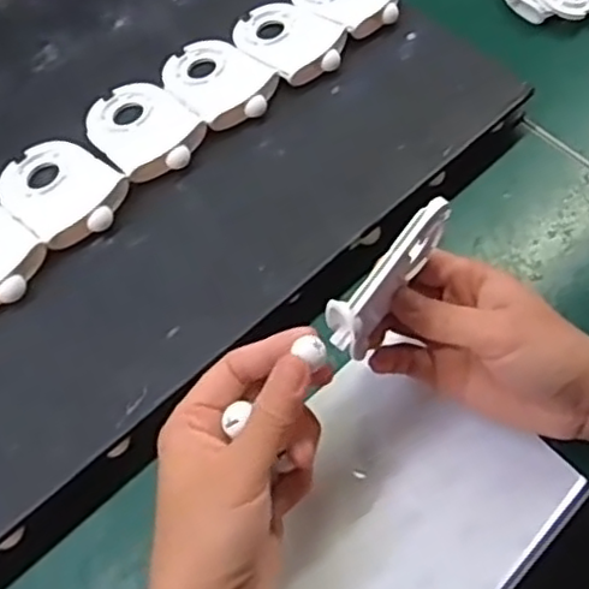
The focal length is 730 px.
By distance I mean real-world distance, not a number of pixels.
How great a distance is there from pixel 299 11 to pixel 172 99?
11.5 centimetres

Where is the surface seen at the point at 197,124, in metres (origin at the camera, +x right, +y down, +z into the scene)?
(-0.063, -0.114, 0.487)

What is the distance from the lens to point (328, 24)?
507 millimetres

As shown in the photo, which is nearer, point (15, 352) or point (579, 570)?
point (15, 352)

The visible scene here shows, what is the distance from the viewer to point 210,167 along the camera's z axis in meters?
0.485

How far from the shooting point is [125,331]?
442mm

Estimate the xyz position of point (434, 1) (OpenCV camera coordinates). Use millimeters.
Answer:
(113, -241, 566)

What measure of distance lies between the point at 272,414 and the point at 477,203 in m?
0.216

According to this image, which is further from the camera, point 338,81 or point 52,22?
point 52,22

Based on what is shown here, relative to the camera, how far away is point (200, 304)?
17.49 inches

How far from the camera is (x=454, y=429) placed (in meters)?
0.409

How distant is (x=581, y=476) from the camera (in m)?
0.389

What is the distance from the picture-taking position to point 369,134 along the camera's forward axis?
1.561 feet

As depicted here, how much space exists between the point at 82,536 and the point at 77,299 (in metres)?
0.123

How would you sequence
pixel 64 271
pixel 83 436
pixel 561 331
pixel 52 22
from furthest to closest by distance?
pixel 52 22 → pixel 64 271 → pixel 83 436 → pixel 561 331

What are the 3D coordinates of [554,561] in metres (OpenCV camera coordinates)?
(0.202, 0.201, 0.589)

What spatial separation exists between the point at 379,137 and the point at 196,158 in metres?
0.120

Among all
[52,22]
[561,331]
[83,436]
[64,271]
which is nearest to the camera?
[561,331]

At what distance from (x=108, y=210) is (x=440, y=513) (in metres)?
0.258

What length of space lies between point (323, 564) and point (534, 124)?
1.016 ft

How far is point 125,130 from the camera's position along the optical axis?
0.499m

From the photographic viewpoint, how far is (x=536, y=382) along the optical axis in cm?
35.3

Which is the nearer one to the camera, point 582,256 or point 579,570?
point 582,256
